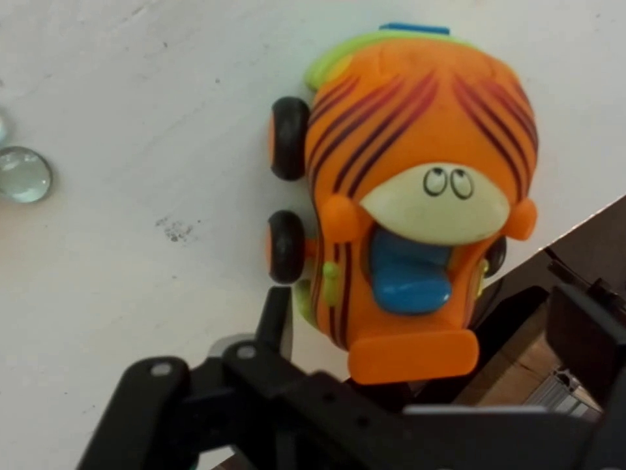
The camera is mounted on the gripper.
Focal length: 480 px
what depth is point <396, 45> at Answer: approximately 0.149 meters
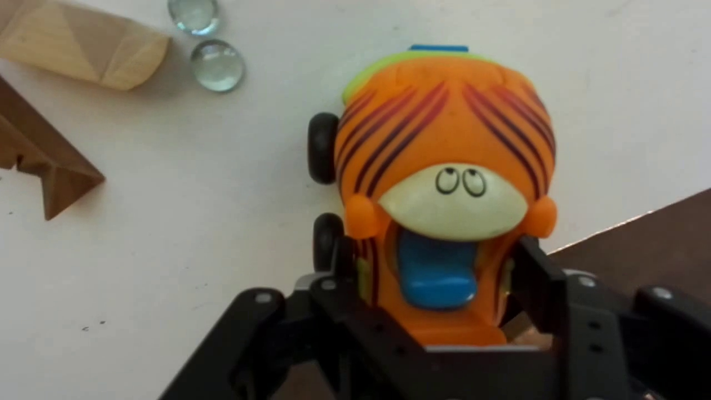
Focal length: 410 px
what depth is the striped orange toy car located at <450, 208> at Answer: approximately 0.123 meters
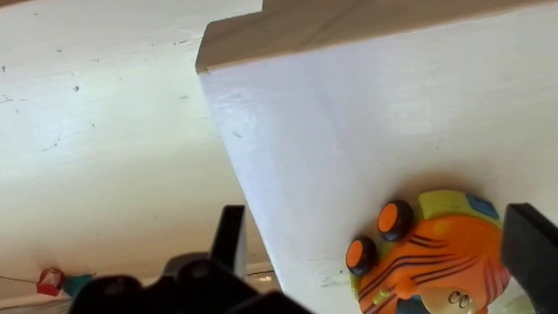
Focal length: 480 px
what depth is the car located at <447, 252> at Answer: approximately 0.293 meters
